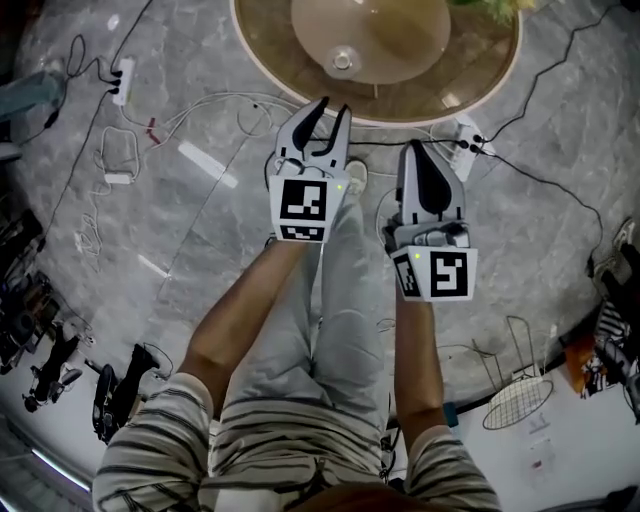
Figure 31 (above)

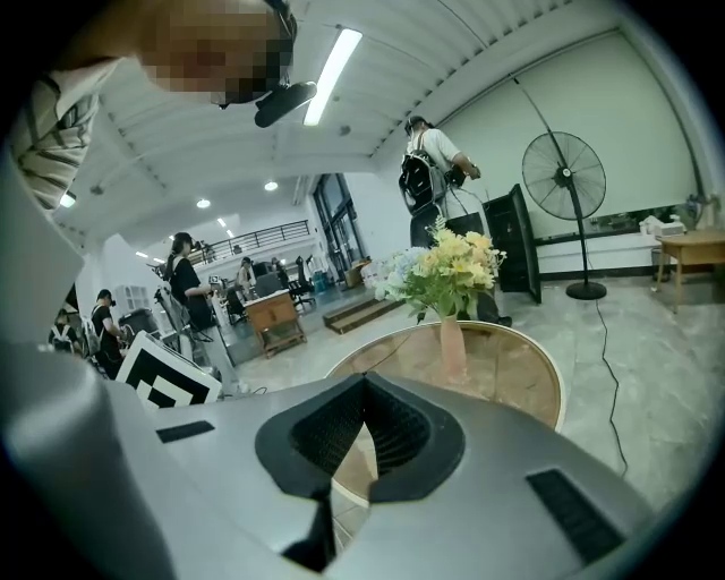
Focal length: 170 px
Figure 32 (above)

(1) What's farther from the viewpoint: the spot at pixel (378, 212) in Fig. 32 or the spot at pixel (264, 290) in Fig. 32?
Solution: the spot at pixel (378, 212) in Fig. 32
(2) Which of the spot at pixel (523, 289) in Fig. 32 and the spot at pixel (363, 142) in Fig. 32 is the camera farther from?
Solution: the spot at pixel (363, 142) in Fig. 32
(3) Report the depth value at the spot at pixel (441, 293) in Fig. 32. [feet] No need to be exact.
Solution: 1 ft
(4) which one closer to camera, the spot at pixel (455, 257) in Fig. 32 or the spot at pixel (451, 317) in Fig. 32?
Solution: the spot at pixel (455, 257) in Fig. 32
